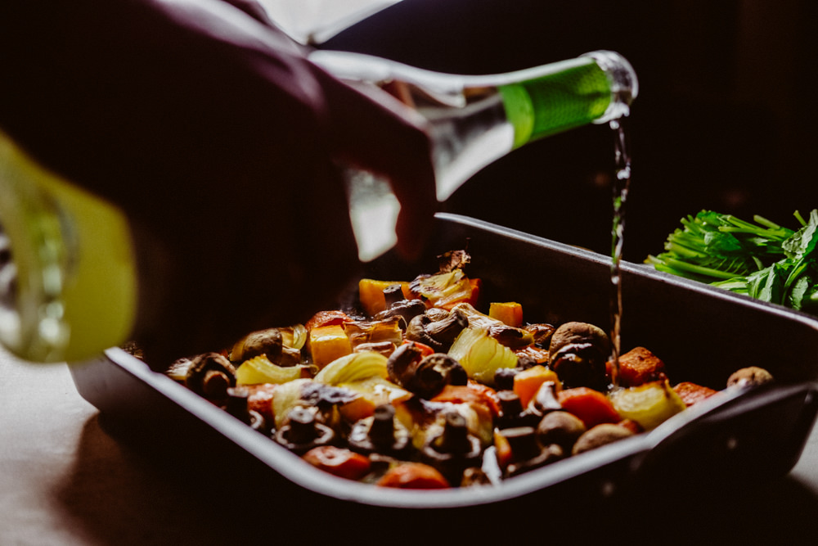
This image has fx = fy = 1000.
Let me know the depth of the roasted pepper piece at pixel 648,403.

approximately 18.5 inches

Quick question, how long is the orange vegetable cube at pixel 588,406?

approximately 1.3 inches

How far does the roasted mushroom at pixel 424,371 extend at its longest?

approximately 1.6 inches

